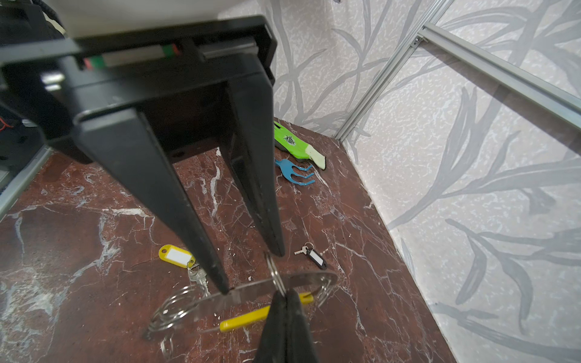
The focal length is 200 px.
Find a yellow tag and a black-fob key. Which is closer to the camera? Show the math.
Yellow tag: at (172, 253), depth ~ 28.5 cm
Black-fob key: at (317, 259), depth ~ 39.5 cm
Comparison: 28.5 < 39.5
Closer: yellow tag
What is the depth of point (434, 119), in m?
0.554
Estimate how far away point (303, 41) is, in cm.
59.7
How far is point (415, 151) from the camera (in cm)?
58.3
